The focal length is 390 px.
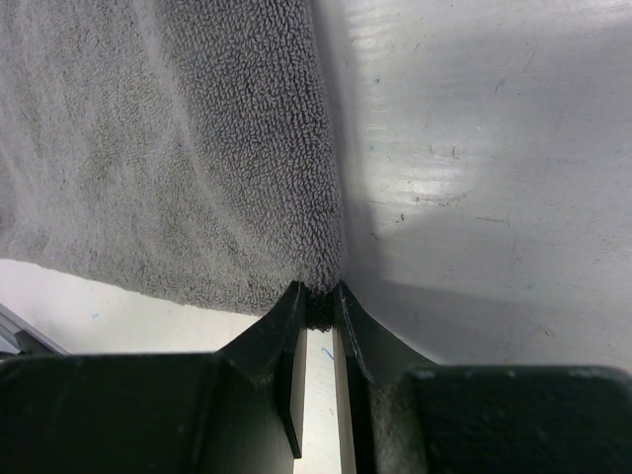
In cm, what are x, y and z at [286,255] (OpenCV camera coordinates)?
(-1.4, 0.5, 14.7)

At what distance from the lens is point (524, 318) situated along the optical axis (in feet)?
0.37

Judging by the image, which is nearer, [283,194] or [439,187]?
[439,187]

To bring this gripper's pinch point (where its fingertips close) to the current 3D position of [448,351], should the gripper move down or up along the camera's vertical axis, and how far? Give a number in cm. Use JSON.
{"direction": "down", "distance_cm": 1.9}

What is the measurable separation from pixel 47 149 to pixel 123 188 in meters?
0.08

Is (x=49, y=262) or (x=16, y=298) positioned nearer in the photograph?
(x=49, y=262)

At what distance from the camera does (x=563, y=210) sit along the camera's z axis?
0.10 metres

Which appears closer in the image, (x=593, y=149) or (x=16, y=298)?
(x=593, y=149)

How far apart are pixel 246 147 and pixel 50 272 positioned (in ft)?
1.02

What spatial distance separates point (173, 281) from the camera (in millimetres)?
203

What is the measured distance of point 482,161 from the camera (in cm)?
10.4

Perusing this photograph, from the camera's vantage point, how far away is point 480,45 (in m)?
0.10

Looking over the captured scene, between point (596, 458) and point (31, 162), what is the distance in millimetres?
322

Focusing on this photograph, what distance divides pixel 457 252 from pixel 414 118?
1.63 inches

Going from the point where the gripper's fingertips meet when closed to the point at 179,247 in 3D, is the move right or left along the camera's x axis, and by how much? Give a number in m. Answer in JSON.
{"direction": "left", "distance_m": 0.069}

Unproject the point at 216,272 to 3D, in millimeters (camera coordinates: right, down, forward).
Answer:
(-49, 13, 177)

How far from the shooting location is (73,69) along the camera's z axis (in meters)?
0.19

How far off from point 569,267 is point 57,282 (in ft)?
1.31

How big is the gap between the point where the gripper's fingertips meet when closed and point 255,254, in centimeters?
3.0

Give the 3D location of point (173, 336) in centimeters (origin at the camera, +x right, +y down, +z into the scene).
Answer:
(-9.7, 6.0, 25.0)

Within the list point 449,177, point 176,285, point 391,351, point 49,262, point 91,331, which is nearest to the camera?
point 391,351

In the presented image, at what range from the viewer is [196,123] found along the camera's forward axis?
152 millimetres

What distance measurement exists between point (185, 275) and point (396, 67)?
0.14 meters

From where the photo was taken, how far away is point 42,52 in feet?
0.66

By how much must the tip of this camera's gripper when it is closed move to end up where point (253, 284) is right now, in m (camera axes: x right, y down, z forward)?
(-0.029, 0.000, 0.016)

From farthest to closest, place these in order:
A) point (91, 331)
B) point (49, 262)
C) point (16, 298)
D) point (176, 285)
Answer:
point (16, 298), point (91, 331), point (49, 262), point (176, 285)

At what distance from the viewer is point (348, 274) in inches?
5.72
